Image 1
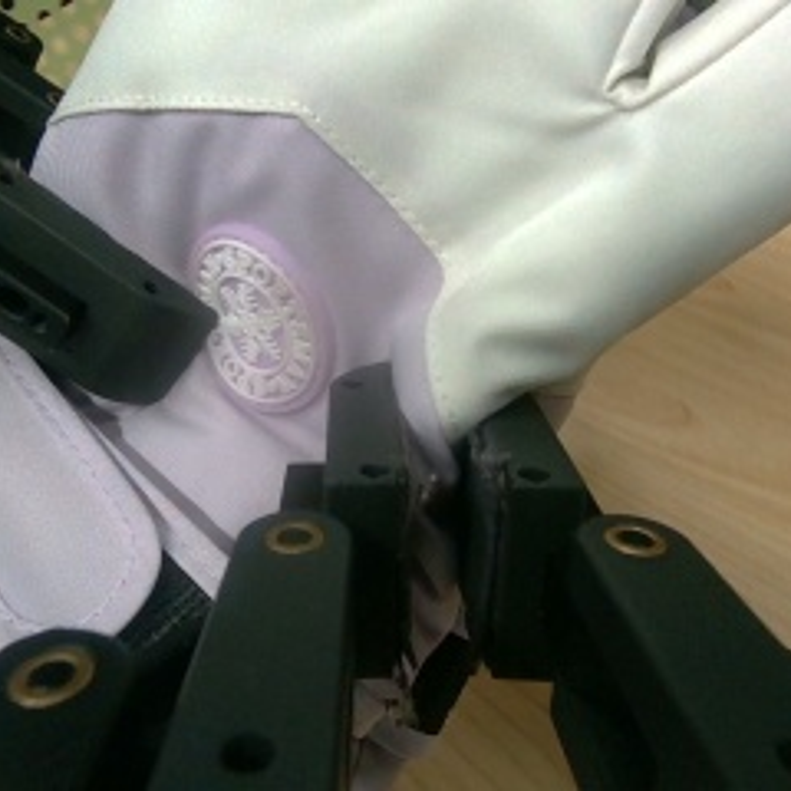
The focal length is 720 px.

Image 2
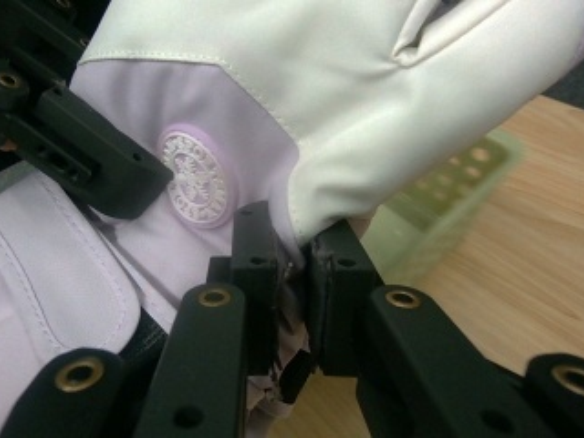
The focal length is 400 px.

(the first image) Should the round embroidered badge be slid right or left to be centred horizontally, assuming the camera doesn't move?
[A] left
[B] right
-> B
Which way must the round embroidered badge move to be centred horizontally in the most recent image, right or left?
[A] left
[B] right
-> B
